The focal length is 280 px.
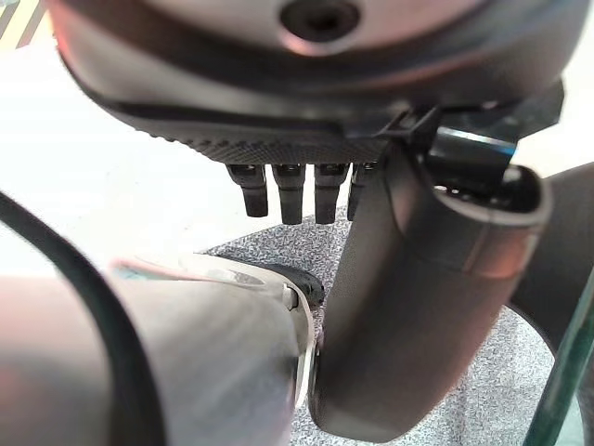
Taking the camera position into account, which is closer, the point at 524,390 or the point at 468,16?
the point at 468,16

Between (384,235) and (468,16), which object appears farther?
(384,235)

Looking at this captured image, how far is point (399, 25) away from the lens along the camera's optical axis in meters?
0.042

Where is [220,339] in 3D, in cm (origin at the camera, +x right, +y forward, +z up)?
(-3.6, 11.1, -4.2)

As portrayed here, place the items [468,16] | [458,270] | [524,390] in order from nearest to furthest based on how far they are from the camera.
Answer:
[468,16] < [458,270] < [524,390]

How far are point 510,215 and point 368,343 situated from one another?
0.168 feet

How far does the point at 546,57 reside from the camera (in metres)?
0.045

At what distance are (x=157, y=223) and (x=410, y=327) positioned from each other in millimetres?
518

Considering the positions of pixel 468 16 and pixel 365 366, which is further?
pixel 365 366

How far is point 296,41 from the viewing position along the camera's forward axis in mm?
45

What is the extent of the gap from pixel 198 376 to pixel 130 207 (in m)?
0.501

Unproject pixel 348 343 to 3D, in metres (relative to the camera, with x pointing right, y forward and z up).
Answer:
(0.012, 0.090, -0.035)

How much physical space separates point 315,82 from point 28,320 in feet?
0.337

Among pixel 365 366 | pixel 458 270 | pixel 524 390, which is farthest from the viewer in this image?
pixel 524 390

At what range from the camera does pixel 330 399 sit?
10.4 cm

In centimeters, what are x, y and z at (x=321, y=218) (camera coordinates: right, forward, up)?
(0.6, 17.2, 0.9)

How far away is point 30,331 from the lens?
77mm

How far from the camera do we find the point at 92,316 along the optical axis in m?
0.083

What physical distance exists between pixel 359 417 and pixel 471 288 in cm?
6.8

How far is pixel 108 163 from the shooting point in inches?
19.49

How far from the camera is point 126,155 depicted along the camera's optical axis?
0.498 m

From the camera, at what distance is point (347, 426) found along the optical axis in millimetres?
108

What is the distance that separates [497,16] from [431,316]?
0.204ft
